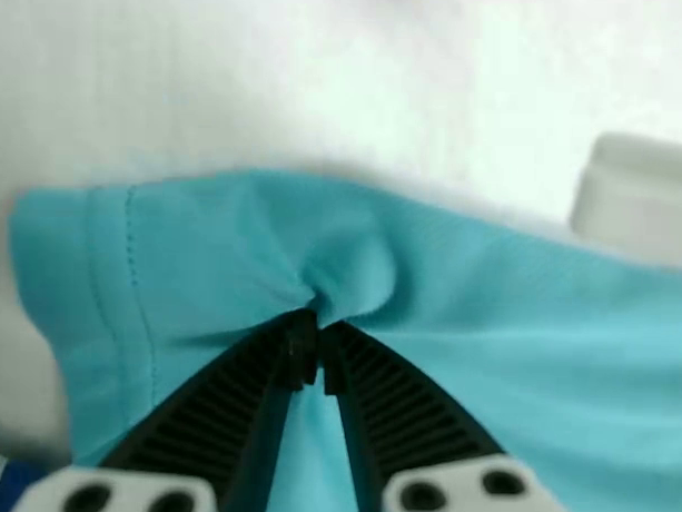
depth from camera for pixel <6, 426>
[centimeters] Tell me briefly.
The distance from the camera to pixel <6, 426> is 14.5 cm.
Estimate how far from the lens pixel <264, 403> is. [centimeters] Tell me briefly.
The depth of pixel <264, 403> is 9.8 cm.
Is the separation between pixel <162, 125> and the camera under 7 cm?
no
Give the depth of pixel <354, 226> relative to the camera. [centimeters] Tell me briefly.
The distance from the camera to pixel <354, 226> is 13.1 cm.
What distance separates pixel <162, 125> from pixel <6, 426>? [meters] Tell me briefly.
The distance of pixel <162, 125> from pixel <6, 426> is about 0.099 m.
